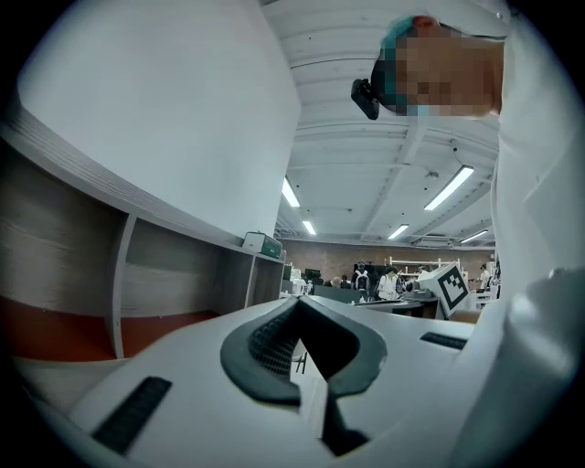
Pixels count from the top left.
### Tell me how far into the scene the point at 215,288 sits, measured from the camera. Give it in centimeters.
39cm.

### Is the point at 216,292 more distant from the camera than 20cm?
Yep.

### is the camera less than 300cm away from the point at 337,120
Yep.

### Between the point at 302,198 and the point at 216,292, how far is it in centimeters?
283cm.

### I want to know how far the point at 391,252 is from the camera. Give it in centimeters.
380cm.

### The point at 173,216 or the point at 302,198: which one is farther away from the camera?
The point at 302,198.

### From where this photo was taken, how far away is the point at 361,246 in centimeters?
409cm.

